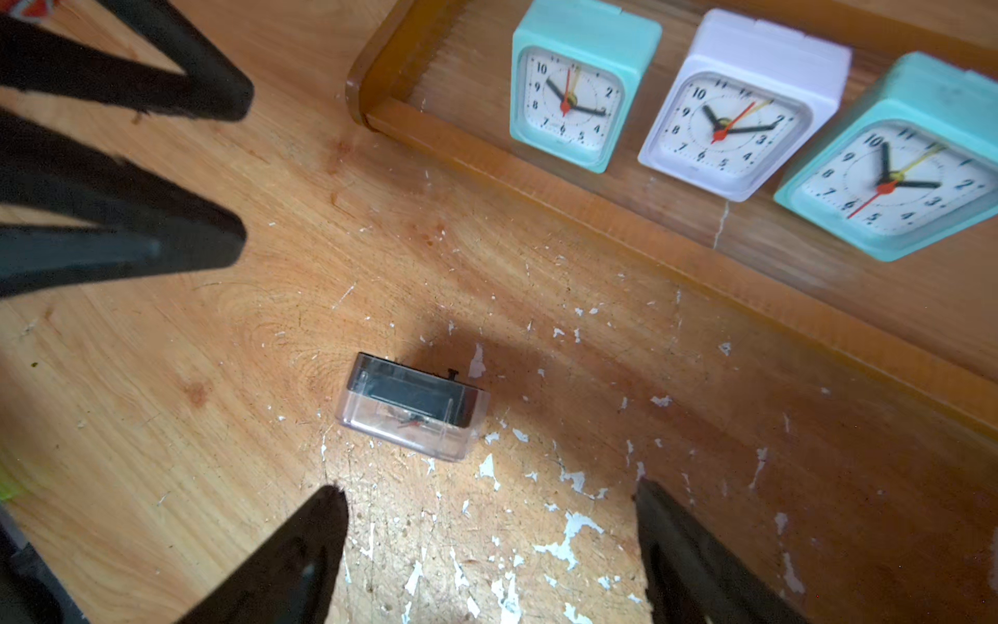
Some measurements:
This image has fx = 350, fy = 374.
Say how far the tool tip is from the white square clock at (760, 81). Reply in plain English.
Estimated at 179 millimetres.
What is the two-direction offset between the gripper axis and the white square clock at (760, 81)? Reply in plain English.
Aligning the claw with the white square clock at (760, 81) in the gripper's own frame takes 109 millimetres to the right and 100 millimetres up.
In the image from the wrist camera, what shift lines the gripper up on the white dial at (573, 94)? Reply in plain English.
Move 39 millimetres to the right and 97 millimetres up.
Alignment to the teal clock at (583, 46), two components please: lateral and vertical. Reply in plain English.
Move 40 millimetres to the right and 113 millimetres up to align with the teal clock at (583, 46).
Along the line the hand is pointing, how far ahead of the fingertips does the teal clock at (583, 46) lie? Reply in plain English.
118 millimetres more.
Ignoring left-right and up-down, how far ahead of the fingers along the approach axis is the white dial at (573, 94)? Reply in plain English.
Still 129 millimetres.
